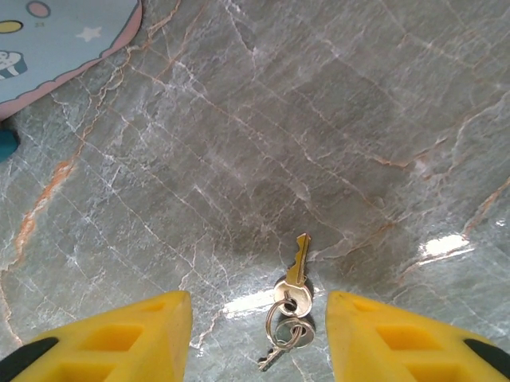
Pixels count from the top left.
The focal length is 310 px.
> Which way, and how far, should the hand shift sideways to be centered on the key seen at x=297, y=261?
1.3 cm right
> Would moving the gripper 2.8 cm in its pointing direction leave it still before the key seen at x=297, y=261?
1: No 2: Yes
1: No
